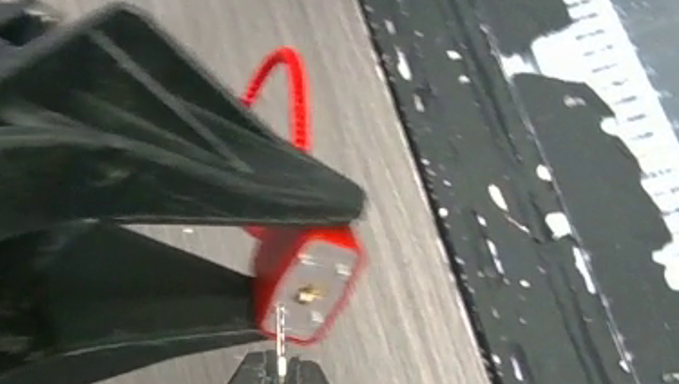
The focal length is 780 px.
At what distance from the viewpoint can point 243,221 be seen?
0.594 feet

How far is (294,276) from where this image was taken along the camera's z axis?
0.196m

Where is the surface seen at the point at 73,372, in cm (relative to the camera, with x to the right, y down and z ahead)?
(-6.2, 4.2, 17.6)

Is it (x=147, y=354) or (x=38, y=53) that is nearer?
(x=38, y=53)

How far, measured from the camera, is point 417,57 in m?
0.458

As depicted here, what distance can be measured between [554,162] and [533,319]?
3.36 inches

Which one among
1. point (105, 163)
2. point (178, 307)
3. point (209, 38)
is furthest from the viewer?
point (209, 38)

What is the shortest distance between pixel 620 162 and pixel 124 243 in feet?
0.956

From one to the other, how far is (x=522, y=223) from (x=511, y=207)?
1.0cm

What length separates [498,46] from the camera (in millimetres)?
452

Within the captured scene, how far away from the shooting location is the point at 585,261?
1.307ft

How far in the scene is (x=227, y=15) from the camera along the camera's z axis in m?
0.483

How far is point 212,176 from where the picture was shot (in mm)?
169

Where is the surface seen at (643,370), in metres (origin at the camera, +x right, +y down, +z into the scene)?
(0.144, 0.085, 0.373)

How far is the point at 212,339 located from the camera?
19.9cm

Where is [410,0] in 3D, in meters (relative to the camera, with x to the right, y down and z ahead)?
(0.040, -0.109, 0.473)

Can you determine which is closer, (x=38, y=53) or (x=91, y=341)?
(x=38, y=53)

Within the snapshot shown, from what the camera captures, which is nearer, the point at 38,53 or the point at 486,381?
the point at 38,53

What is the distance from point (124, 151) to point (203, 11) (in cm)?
35.3

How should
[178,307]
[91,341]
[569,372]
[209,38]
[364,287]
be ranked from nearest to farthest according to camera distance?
[91,341] < [178,307] < [569,372] < [364,287] < [209,38]

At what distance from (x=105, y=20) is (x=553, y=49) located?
313mm

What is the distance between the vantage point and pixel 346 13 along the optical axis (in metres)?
0.474

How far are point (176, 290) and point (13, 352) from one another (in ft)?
0.160
